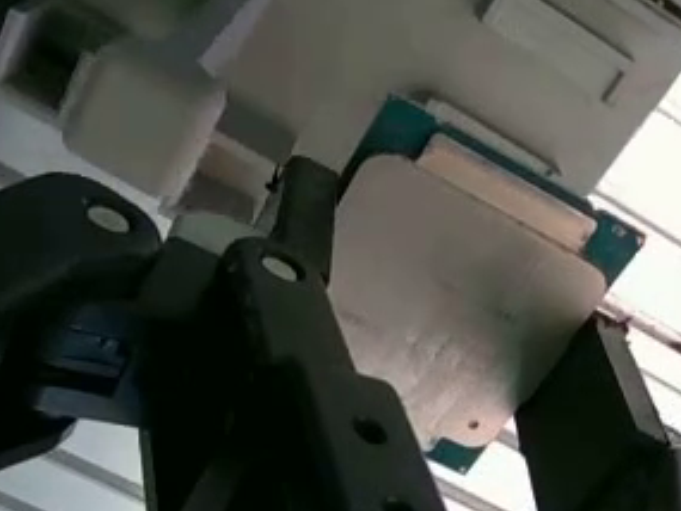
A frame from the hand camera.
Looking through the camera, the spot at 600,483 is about 0.124 m away.
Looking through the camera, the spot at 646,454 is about 0.121 m away.
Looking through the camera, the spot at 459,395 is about 0.148 m away.
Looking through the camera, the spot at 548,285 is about 0.139 m away.
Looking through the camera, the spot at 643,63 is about 0.337 m away.
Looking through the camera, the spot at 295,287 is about 0.106 m away.
